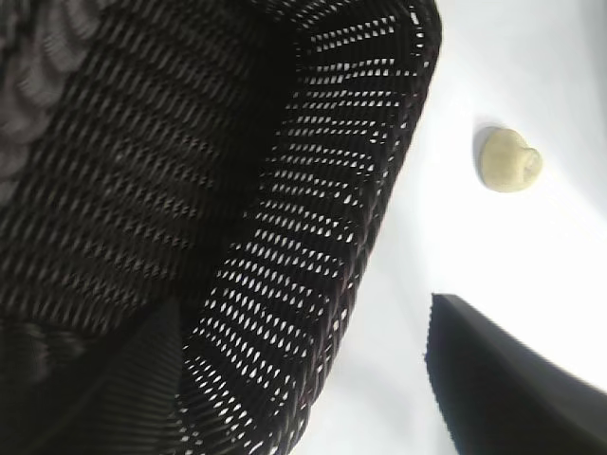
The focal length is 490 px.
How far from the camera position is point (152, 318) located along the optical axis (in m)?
0.10

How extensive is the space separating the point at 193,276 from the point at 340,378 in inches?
5.94

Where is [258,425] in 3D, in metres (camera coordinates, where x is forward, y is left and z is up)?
(0.241, 0.025, -0.103)

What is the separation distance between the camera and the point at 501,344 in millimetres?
94

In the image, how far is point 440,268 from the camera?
431mm

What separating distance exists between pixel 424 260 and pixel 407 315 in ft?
0.16

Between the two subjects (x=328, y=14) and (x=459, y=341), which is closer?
(x=459, y=341)

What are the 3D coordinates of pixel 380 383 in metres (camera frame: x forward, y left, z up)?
(0.407, -0.059, -0.140)

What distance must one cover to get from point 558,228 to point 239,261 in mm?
370

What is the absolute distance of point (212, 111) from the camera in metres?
0.31

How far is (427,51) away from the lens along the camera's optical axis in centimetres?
27.0

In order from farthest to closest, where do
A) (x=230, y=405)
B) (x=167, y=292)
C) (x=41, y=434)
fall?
1. (x=167, y=292)
2. (x=230, y=405)
3. (x=41, y=434)

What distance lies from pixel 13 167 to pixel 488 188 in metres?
0.37

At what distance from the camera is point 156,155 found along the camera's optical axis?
0.29 m

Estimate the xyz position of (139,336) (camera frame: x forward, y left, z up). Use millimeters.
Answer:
(97, 33, -24)

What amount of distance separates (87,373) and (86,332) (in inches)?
8.72

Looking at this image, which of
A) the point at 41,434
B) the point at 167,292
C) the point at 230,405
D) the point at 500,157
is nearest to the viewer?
the point at 41,434

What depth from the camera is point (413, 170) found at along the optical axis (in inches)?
15.93

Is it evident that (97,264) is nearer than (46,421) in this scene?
No

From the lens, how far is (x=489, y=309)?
47.4cm

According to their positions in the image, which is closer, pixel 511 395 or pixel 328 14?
pixel 511 395

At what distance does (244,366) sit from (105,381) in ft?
0.65

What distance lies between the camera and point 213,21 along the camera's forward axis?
0.31 meters
